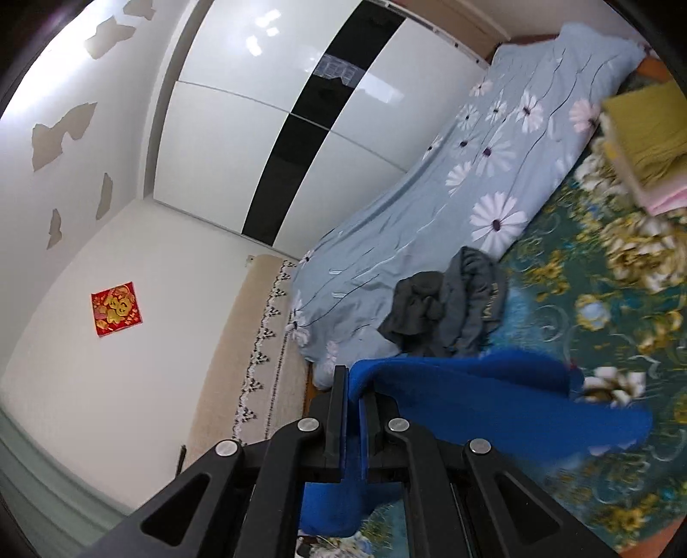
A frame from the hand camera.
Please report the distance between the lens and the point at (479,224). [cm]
68.5 cm.

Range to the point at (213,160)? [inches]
51.9 in.

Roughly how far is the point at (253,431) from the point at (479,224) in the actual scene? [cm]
119.2 cm.

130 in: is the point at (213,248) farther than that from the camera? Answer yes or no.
No.

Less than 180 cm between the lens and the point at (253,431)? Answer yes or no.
Yes.

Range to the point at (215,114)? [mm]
1094 mm.

